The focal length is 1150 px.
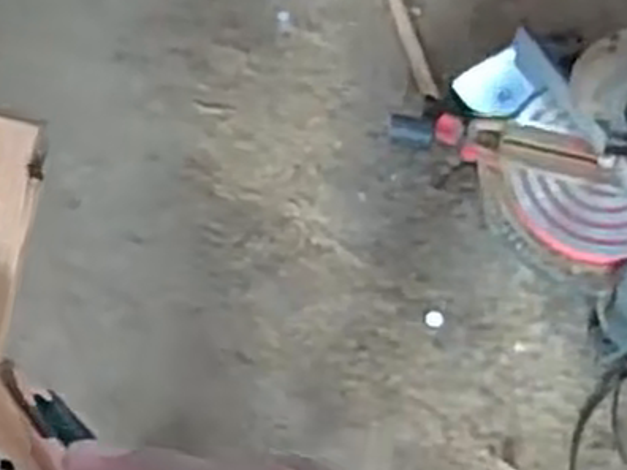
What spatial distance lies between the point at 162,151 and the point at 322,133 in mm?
236

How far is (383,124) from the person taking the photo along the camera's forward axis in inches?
66.22

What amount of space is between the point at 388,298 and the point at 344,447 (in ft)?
0.694

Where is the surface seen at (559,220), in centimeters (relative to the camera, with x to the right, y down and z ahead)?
(34.4, -2.0, 159.9)

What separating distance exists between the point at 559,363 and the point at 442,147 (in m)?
0.365

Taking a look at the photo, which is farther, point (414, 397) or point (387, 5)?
point (387, 5)

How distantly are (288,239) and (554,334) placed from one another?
0.399 meters

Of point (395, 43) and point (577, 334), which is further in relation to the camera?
point (395, 43)

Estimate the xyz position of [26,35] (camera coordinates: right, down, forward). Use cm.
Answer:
(-43.7, -30.4, 175.0)

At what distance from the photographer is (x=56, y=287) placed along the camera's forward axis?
5.377ft

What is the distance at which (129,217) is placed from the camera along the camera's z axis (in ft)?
5.248

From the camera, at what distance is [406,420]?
61.79 inches

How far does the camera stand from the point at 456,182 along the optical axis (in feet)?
5.644

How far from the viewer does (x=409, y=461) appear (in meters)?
1.552

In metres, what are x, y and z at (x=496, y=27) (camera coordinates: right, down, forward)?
(0.283, -0.321, 1.755)

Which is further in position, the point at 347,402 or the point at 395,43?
the point at 395,43

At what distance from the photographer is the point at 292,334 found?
62.20 inches

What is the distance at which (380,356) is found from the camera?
1585 millimetres

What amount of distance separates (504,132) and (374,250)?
0.254 m

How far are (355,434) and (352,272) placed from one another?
23.1cm

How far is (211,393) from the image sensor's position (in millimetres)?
1580
